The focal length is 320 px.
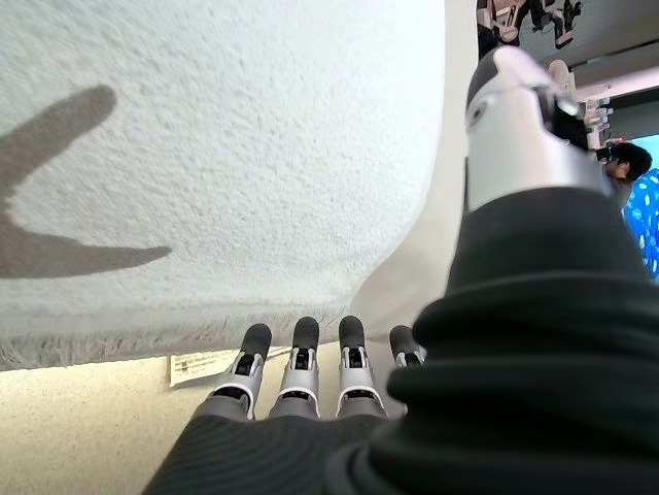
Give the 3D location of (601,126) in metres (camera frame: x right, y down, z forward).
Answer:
(1.274, -0.608, 1.502)

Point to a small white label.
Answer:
(201,366)

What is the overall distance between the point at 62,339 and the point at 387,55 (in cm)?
32.1

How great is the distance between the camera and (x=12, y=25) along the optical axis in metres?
0.116

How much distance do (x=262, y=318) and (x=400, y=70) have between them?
0.845ft

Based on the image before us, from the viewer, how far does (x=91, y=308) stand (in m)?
0.215

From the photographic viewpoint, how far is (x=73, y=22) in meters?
0.126

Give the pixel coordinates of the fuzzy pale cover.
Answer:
[227,156]

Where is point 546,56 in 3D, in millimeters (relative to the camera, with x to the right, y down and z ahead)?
(1318, -1221, 1952)

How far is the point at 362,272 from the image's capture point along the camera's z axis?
38.3 centimetres

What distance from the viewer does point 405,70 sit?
0.898ft

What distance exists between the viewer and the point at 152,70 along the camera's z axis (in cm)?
15.1

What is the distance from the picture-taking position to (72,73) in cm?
13.3

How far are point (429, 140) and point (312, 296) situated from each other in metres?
0.208

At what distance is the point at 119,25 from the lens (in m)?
0.136
